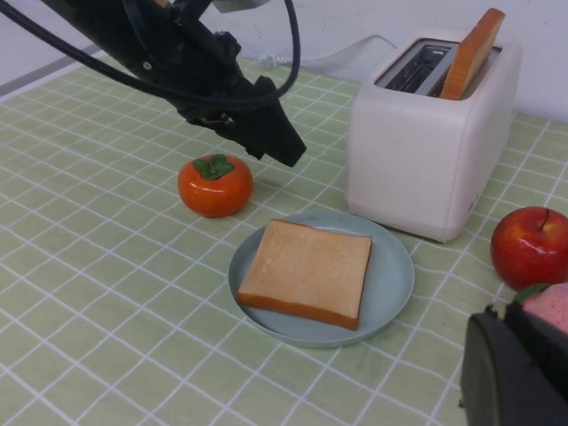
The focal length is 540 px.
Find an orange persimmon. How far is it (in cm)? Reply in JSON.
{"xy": [215, 179], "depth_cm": 62.7}
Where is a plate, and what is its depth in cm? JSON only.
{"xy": [388, 284], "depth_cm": 54.5}
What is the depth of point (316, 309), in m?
0.502
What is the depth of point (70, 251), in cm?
62.8
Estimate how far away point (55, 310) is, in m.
0.553
